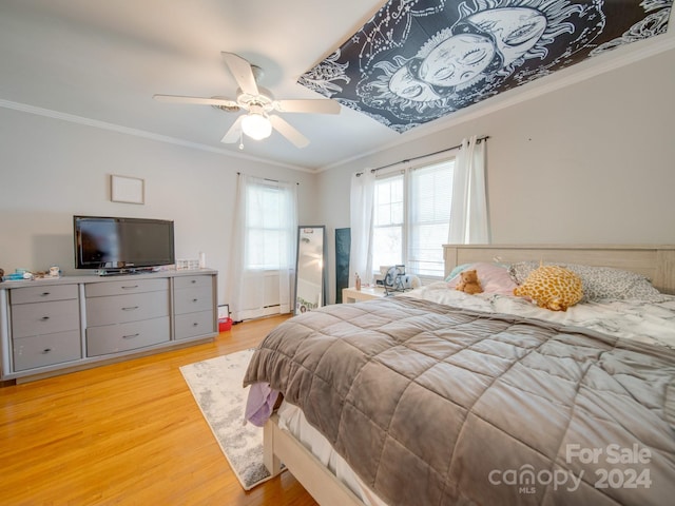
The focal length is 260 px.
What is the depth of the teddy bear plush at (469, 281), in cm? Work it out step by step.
Opposite edges: (455, 287), (482, 287)
Real size ≈ 20.9 cm
Size in the image = 482 − 455 = 27 px
Depth = focal length × real size ÷ size in the image = 260 × 20.9 ÷ 27 = 201.3 cm
